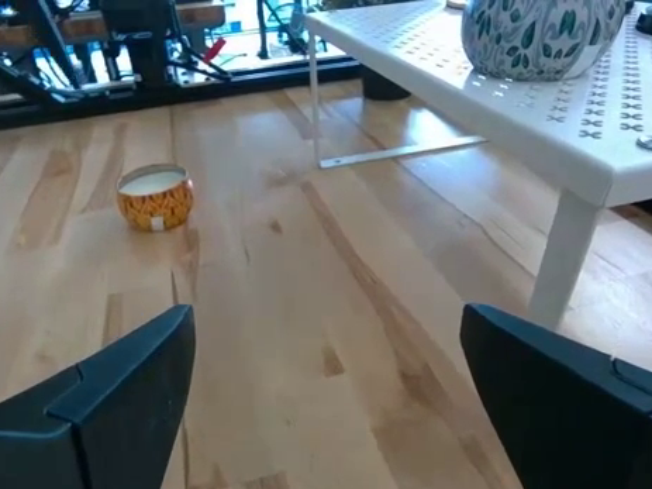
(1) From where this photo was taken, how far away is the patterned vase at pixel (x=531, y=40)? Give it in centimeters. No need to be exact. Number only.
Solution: 18
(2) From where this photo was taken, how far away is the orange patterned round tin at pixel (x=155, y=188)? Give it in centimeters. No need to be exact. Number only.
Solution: 38
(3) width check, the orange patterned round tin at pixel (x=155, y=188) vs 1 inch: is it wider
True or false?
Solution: True.
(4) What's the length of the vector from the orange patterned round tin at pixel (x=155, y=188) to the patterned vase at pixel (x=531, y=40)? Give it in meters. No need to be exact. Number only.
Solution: 0.29
